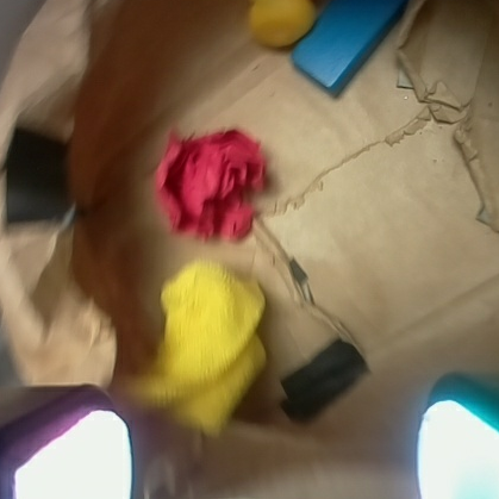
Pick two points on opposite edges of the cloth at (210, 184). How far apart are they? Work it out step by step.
True span ≈ 5.0 cm
Endpoints: (210, 135), (210, 235)
Span in the image = 235 − 135 = 100 px
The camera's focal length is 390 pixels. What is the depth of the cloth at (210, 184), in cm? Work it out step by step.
Depth = focal length × true span ÷ span in the image = 390 × 5.0 ÷ 100 = 19.5 cm
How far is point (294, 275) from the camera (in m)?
0.218
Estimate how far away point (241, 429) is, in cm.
23.6
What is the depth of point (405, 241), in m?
0.204
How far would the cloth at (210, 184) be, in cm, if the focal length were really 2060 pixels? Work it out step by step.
Depth = focal length × true span ÷ span in the image = 2060 × 5.0 ÷ 100 = 103.0 cm
